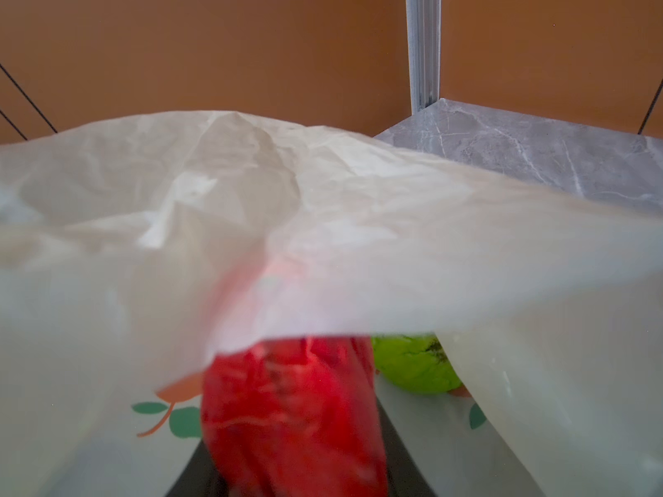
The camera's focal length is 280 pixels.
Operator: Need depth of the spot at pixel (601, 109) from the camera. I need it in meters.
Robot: Looks like 0.405 m.
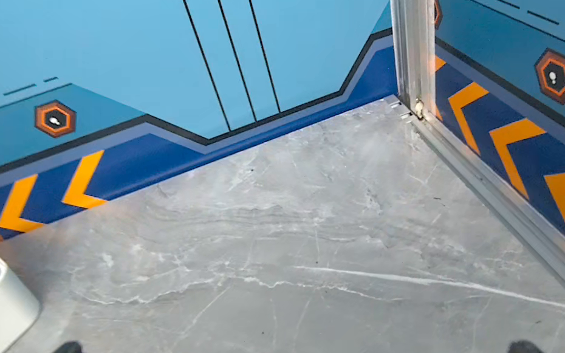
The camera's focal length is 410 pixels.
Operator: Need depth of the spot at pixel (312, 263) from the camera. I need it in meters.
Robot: Looks like 0.397 m.
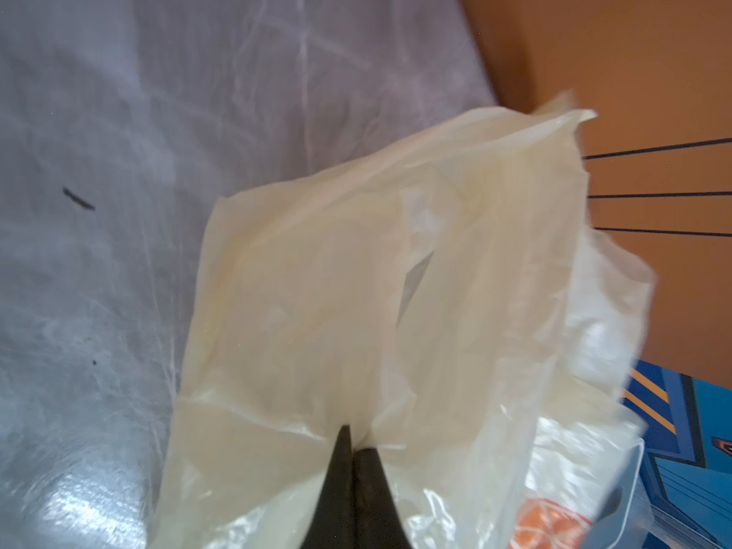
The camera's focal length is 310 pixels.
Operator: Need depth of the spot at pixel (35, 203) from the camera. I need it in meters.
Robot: Looks like 0.120 m.
